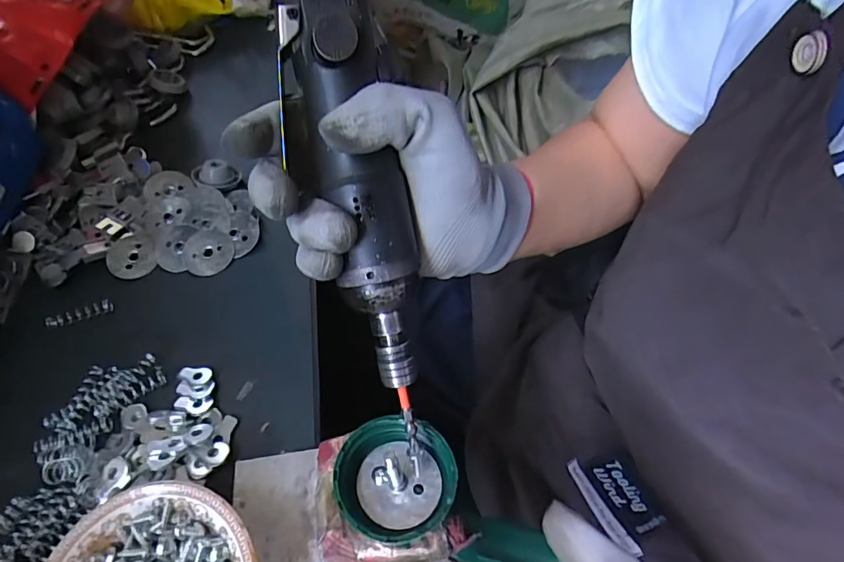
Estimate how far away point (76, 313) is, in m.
0.414
